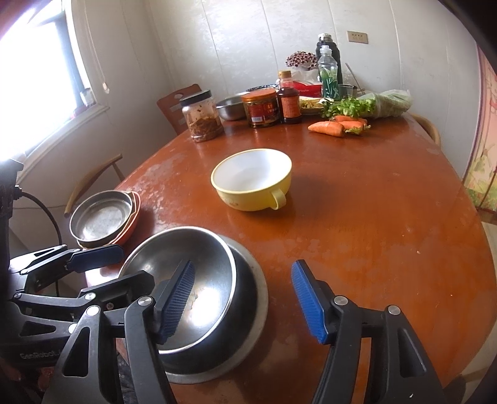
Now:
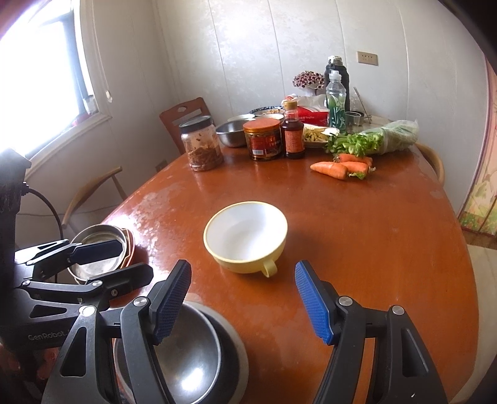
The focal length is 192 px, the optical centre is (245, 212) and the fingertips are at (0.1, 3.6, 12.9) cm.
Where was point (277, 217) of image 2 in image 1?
[281, 158]
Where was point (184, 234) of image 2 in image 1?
[189, 190]
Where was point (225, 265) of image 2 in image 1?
[233, 201]
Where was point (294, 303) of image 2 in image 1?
[306, 235]
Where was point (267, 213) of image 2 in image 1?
[270, 158]
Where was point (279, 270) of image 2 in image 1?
[288, 205]
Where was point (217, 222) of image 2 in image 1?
[222, 168]
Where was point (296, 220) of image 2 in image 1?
[298, 168]
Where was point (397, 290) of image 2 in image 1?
[406, 222]
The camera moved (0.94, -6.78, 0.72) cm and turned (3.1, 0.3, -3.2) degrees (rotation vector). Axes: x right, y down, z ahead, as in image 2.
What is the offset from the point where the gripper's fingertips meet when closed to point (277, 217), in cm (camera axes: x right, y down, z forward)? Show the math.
In image 1: (281, 158)
Lens distortion: small
Corrected for the turn = (281, 158) rotated by (-3.1, -0.3, 3.2) degrees = (282, 171)
Shift in y = 171 - 217 = -46 px
Pixels from centre = 171 - 212 = -41 px
Depth = (focal length * move down - pixels from centre * move ahead) / shift = (192 * (-6.78) - (-41) * 0.72) / (-46) = (-1301.76 - (-29.52)) / (-46) = -1272.24 / (-46) = 27.7 cm
Right of the camera = (x - centre x) * depth / focal length = (277 - 245) * 27.7 / 192 = 4.6 cm
Down from the camera = (y - centre y) * depth / focal length = (217 - 212) * 27.7 / 192 = 0.7 cm
From the fingertips = (right, down, depth) - fingertips = (4.6, 0.7, 27.7) - (0.1, 3.6, 12.9) = (4.5, -2.9, 14.8) cm
Is that point where the fingertips would close? no
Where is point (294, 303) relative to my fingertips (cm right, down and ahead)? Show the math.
In image 1: (306, 235)
Lens distortion: too large to triangulate
Estimated depth: about 21.0 cm
Right of the camera: about 6.0 cm
Down from the camera: about 11.0 cm
From the fingertips = (right, down, depth) - fingertips = (6.0, 11.0, 21.0) - (0.1, 3.6, 12.9) = (5.9, 7.4, 8.1) cm
Is that point where the fingertips would close? no
